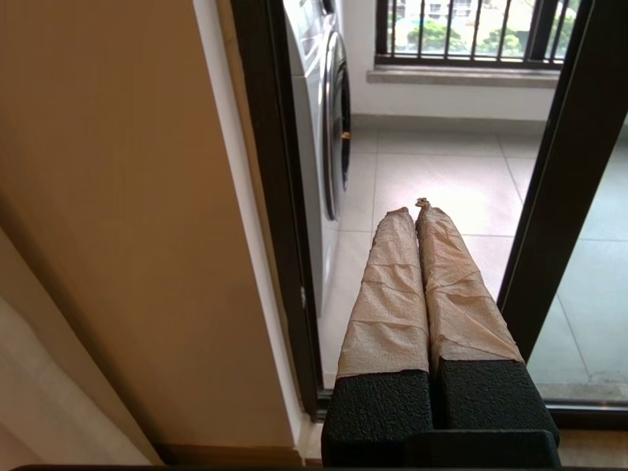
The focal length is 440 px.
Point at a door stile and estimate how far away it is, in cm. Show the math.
Position in the image: (570, 181)
Edges: (537, 156), (600, 181)
Span in pixels = sqrt((600 - 537)**2 + (181 - 156)**2) = 68 px
Physical span ~ 8.7 cm
Distance = focal length * physical span / span in pixels = 440 * 8.7 / 68 = 56.3 cm
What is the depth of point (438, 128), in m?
2.292
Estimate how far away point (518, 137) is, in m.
2.239
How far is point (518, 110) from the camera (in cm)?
223.0
